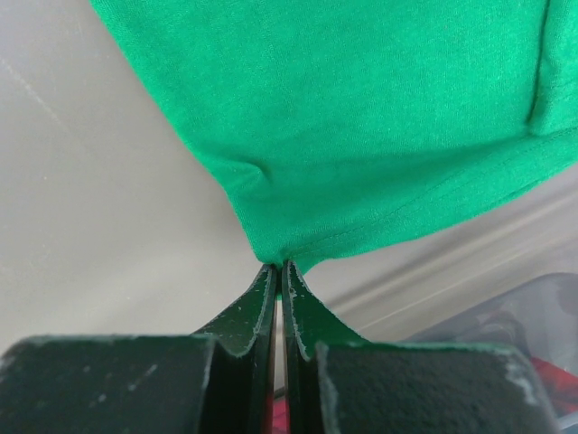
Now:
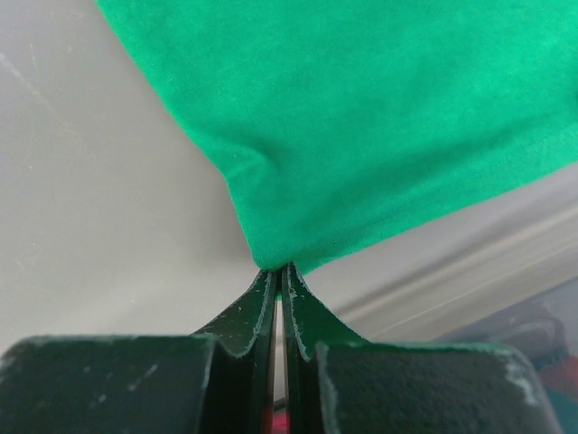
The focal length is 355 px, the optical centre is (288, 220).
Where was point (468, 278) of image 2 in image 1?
[432, 281]
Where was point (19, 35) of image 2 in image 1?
[44, 71]
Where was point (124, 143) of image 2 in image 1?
[126, 158]
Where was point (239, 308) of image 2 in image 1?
on the gripper
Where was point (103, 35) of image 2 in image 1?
[112, 70]
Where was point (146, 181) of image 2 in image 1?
[144, 191]
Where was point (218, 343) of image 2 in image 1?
on the gripper
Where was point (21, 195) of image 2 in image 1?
[35, 202]
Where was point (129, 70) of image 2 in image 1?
[133, 99]
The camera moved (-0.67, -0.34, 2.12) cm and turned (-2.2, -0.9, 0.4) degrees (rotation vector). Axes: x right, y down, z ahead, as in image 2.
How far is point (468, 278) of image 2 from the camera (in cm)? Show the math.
Match in image 1: (432, 281)
Lens distortion: small
Without the rotation = (432, 281) rotated by (2.2, 0.9, -0.4) degrees = (438, 266)
Shift in x = 438 - 468 = -30 px
Pixels from centre = 438 - 288 = 150 px
Depth = (focal length · move right - pixels from centre · move ahead) / shift = (355 · (-0.67) - 150 · 2.12) / (-30) = (-237.85 - 318) / (-30) = -555.85 / (-30) = 18.5 cm
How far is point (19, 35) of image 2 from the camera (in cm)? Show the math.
Match in image 1: (44, 71)
Lens distortion: small
Without the rotation = (44, 71) rotated by (2.2, 0.9, -0.4) degrees = (47, 58)
Shift in x = 47 - 19 = 28 px
Pixels from centre = 47 - 288 = -241 px
Depth = (focal length · move right - pixels from centre · move ahead) / shift = (355 · (-0.67) - (-241) · 2.12) / 28 = (-237.85 - (-510.92)) / 28 = 273.07 / 28 = 9.8 cm
